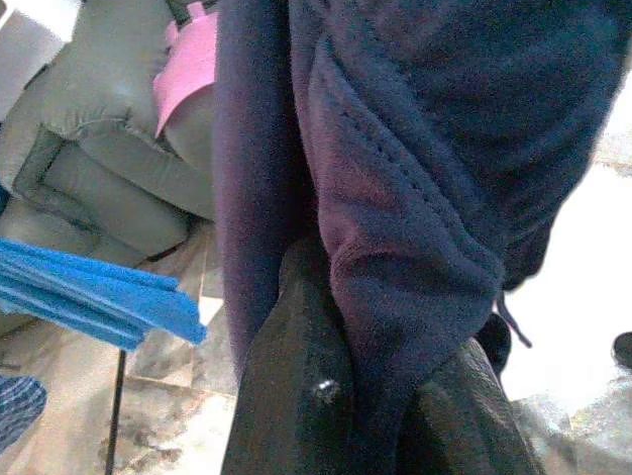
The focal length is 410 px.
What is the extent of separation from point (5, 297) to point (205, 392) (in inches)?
19.38

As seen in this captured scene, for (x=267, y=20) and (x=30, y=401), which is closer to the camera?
(x=267, y=20)

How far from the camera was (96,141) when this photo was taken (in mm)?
857

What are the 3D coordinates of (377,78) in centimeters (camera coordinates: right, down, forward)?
(0.9, -2.4, 6.0)

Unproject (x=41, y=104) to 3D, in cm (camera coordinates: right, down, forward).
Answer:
(-56.7, -27.5, 84.0)

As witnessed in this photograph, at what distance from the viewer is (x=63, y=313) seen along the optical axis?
67.1 cm

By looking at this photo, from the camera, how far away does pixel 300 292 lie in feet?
0.216

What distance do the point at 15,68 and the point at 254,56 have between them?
1.104 metres

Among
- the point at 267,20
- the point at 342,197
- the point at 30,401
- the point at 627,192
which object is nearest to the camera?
the point at 342,197

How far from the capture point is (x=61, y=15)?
0.943 meters

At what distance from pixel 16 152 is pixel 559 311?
111.7 cm

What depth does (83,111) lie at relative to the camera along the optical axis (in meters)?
0.803

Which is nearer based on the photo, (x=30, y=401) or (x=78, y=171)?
(x=30, y=401)

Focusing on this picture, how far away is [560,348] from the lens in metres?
0.676

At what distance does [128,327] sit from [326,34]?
792 mm

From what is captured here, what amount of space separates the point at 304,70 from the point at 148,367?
117.9 centimetres

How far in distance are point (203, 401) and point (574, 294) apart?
32.30 inches

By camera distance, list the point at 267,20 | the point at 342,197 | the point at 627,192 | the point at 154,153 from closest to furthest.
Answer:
1. the point at 342,197
2. the point at 267,20
3. the point at 627,192
4. the point at 154,153

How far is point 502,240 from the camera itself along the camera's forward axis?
0.231ft

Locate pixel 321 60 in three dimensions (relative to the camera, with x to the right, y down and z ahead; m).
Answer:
(0.001, -0.028, 0.064)

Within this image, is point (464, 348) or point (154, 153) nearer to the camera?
point (464, 348)

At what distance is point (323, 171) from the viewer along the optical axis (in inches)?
2.48

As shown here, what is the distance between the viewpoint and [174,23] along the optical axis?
38.95 inches
